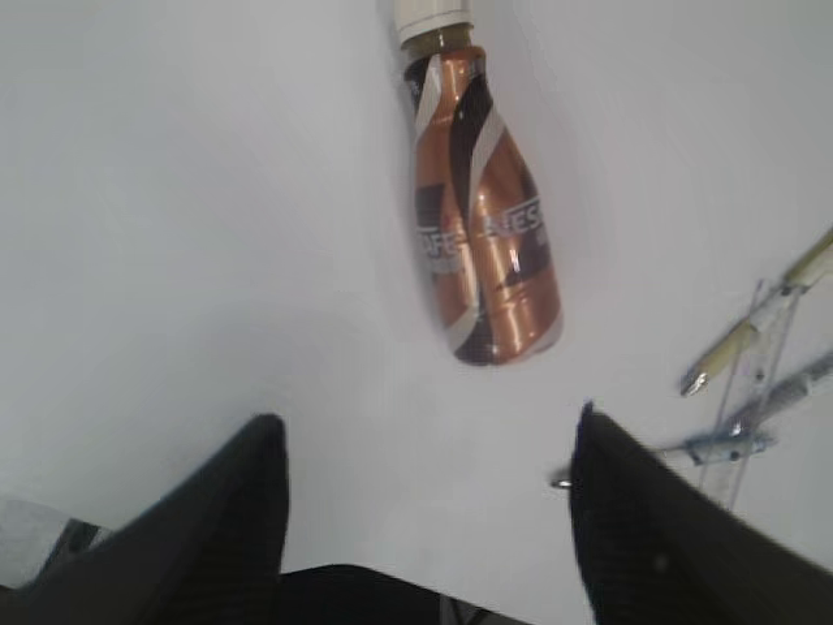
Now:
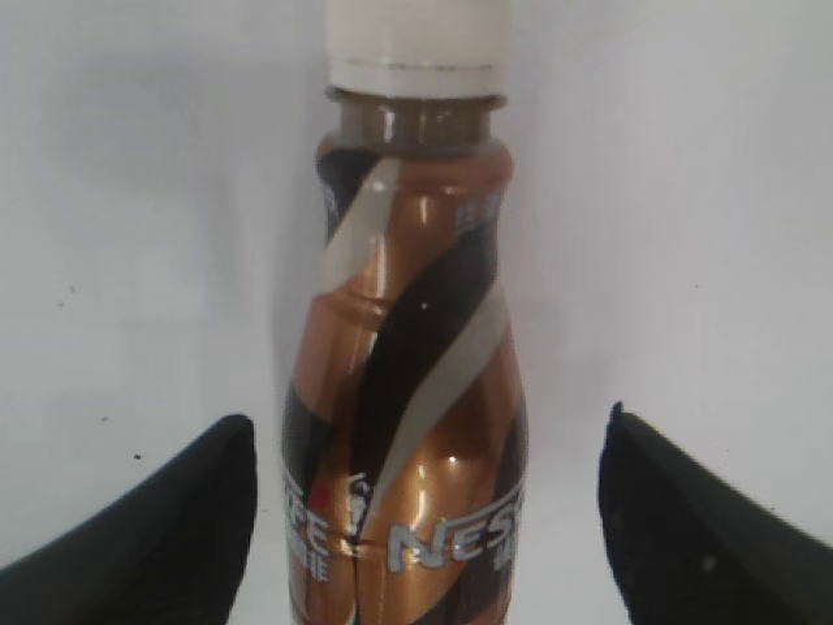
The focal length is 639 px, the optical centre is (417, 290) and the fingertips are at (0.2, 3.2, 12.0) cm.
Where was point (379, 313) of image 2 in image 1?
[449, 119]
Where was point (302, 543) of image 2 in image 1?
[443, 259]
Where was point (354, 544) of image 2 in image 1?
[466, 240]
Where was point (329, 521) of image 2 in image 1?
[453, 232]
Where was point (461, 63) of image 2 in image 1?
[450, 9]
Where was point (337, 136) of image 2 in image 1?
[410, 61]
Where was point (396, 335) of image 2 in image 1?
[458, 128]
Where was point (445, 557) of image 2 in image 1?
[511, 231]
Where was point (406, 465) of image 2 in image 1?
[479, 187]
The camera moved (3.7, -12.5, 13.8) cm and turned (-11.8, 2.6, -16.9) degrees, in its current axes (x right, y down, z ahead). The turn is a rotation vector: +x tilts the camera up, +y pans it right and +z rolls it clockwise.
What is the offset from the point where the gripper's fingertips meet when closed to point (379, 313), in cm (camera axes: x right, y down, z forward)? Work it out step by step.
Match in image 1: (449, 119)
Lens distortion: small
Corrected for the turn = (449, 119) rotated by (11.8, -2.6, 16.9) degrees = (494, -15)
Shift in y = -15 - 313 = -328 px
Pixels from centre = -15 - 290 = -305 px
Depth = (focal length * move down - pixels from centre * move ahead) / shift = (639 * (-12.5) - (-305) * 13.8) / (-328) = (-7987.5 - (-4209)) / (-328) = -3778.5 / (-328) = 11.5 cm
Right of the camera = (x - centre x) * depth / focal length = (379 - 417) * 11.5 / 639 = -0.7 cm
Down from the camera = (y - centre y) * depth / focal length = (313 - 290) * 11.5 / 639 = 0.4 cm
From the fingertips = (right, down, depth) - fingertips = (-0.7, 0.4, 11.5) - (0.2, 3.2, 12.0) = (-0.9, -2.8, -0.5) cm
If I closed now, would that point be between the fingertips? no
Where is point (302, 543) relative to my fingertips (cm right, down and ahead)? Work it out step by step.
Match in image 1: (443, 259)
Lens distortion: small
Corrected for the turn = (443, 259) rotated by (11.8, -2.6, 16.9) degrees = (442, 131)
Shift in y = 131 - 543 = -412 px
Pixels from centre = 131 - 290 = -159 px
Depth = (focal length * move down - pixels from centre * move ahead) / shift = (639 * (-12.5) - (-159) * 13.8) / (-412) = (-7987.5 - (-2194.2)) / (-412) = -5793.3 / (-412) = 14.1 cm
Right of the camera = (x - centre x) * depth / focal length = (302 - 417) * 14.1 / 639 = -2.5 cm
Down from the camera = (y - centre y) * depth / focal length = (543 - 290) * 14.1 / 639 = 5.6 cm
From the fingertips = (right, down, depth) - fingertips = (-2.5, 5.6, 14.1) - (0.2, 3.2, 12.0) = (-2.7, 2.4, 2.1) cm
If I closed now, would that point be between the fingertips? no
